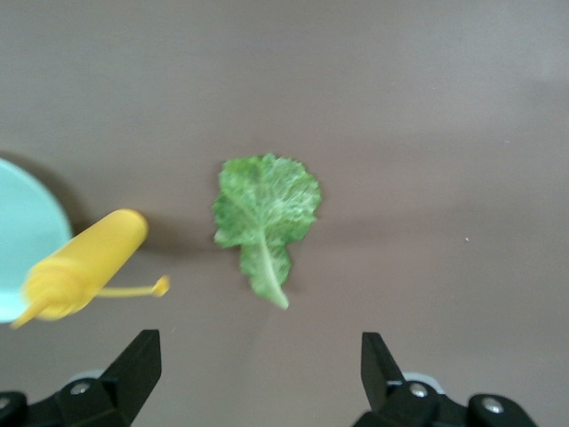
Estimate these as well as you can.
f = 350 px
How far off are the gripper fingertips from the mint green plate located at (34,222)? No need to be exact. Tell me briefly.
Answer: Estimated at 35cm.
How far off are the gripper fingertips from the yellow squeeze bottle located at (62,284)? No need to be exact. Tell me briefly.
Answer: Estimated at 18cm.
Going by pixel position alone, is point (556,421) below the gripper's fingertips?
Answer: Yes.
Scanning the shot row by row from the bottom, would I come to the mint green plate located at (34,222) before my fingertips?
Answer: No.
